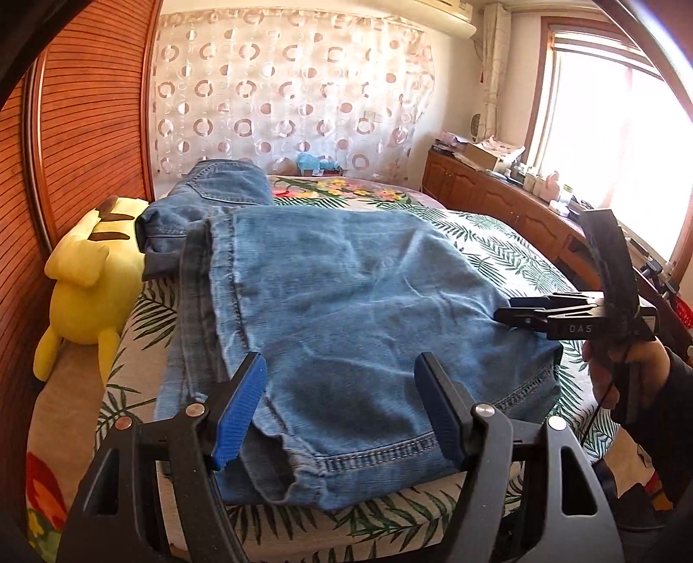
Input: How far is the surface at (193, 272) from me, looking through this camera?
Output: 174 mm
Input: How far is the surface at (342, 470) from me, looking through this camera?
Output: 103 mm
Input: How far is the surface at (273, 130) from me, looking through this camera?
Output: 1709 mm
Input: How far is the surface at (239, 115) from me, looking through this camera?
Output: 1563 mm
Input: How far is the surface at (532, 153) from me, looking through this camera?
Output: 1415 mm
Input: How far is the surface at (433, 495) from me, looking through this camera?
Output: 124 mm
